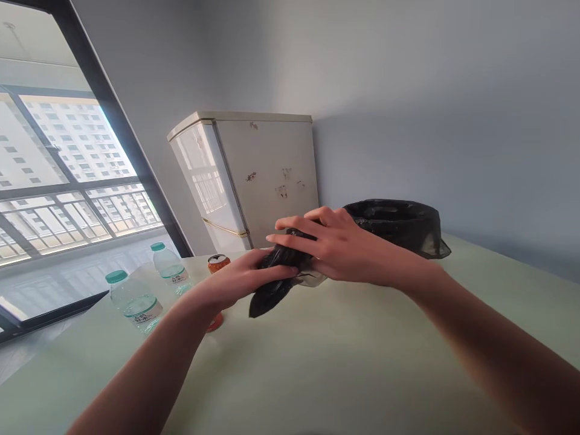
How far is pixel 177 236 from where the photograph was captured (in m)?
1.574

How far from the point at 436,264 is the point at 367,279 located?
0.250ft

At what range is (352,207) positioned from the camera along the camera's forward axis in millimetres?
534

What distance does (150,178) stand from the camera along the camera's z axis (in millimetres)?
1297

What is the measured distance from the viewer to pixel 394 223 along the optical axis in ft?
1.249

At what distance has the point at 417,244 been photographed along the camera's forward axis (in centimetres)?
38.9

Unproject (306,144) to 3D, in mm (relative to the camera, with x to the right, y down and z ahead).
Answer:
(74, -460, 904)

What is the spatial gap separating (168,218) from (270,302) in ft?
5.255

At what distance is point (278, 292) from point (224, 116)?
729 millimetres

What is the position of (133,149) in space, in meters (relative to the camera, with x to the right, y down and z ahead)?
(-1.069, -0.613, 1.189)

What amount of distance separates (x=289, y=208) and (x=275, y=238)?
2.324ft

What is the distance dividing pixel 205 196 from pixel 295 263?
113.7 cm

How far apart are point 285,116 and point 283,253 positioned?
32.29 inches

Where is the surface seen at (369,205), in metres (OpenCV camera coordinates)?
(0.218, -0.044, 0.544)

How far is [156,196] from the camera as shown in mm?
1390

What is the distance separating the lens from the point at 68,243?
2.506 meters

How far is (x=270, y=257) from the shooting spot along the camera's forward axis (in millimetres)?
242

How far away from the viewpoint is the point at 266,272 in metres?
0.208
